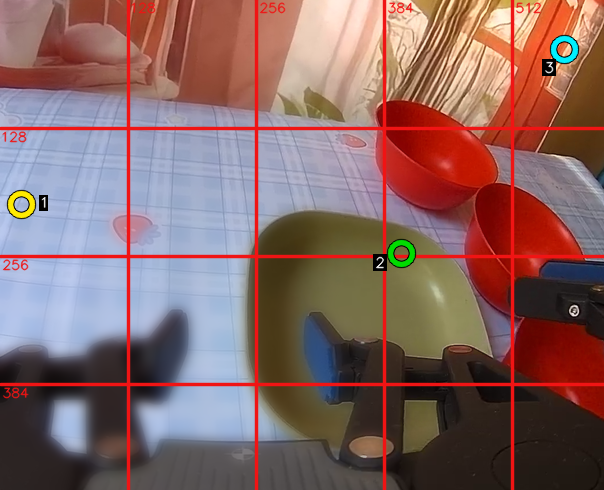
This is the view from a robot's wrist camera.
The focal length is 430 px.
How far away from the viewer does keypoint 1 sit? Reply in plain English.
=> Looks like 22.5 cm.
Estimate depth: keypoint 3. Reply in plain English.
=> Looks like 43.2 cm.
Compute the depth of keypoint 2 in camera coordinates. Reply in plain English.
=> 26.1 cm or so.
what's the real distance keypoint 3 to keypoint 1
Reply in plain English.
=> Straight line: 59.3 cm.
